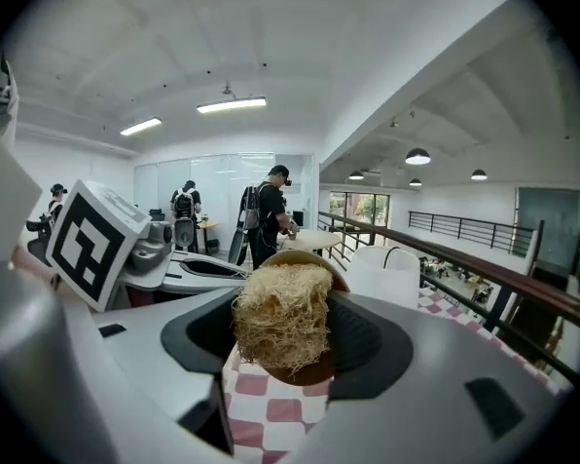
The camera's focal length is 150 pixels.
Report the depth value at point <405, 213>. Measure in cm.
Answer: 646.6 centimetres.
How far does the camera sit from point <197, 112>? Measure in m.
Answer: 2.592 metres.
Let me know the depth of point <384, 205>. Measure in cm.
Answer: 667.8 centimetres.
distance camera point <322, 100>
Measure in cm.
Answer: 249.1 centimetres.
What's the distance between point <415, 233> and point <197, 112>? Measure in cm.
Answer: 976.8 centimetres.
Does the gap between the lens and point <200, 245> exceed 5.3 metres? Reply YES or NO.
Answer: NO.
